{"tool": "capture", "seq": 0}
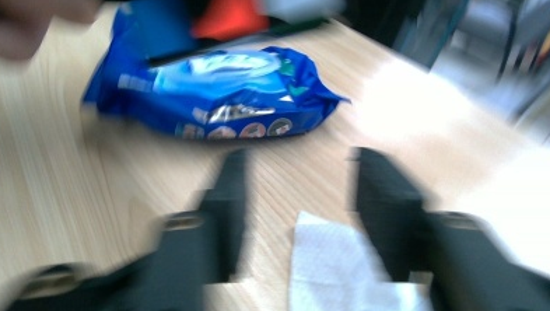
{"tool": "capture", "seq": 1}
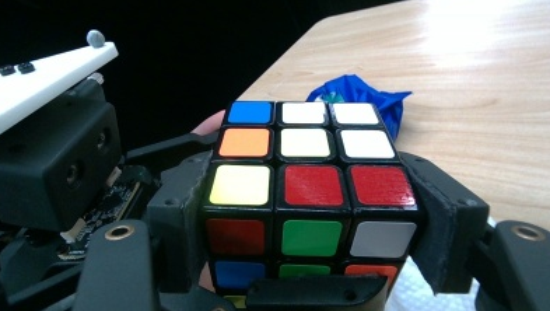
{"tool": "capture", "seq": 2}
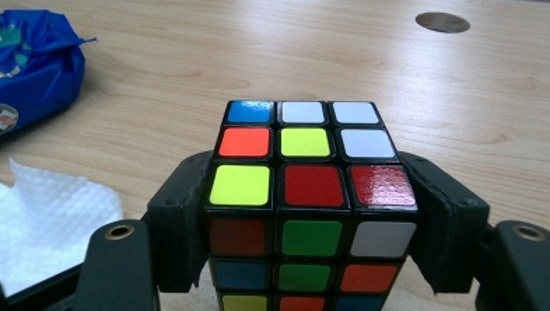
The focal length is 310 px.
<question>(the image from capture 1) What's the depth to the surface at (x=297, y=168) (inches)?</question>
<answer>Roughly 3.0 inches from the viewpoint.</answer>
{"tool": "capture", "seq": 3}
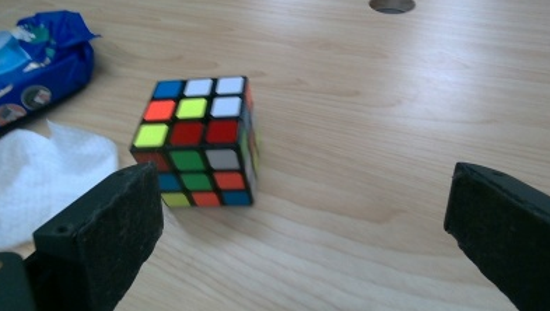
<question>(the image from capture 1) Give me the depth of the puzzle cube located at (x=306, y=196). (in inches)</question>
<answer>Estimated at 2.7 inches.</answer>
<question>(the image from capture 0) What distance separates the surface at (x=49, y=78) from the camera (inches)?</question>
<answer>It's 10.2 inches away.</answer>
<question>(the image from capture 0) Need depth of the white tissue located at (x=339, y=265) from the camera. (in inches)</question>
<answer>Depth: 7.3 inches.</answer>
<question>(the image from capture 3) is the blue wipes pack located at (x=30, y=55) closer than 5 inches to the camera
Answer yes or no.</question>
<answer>no</answer>
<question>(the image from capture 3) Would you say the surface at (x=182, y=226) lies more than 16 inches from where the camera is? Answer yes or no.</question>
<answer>no</answer>
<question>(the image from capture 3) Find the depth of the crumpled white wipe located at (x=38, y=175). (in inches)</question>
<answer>The camera is 7.8 inches from the crumpled white wipe located at (x=38, y=175).</answer>
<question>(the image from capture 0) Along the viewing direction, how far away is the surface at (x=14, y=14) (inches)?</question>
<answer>About 4.9 inches from the camera.</answer>
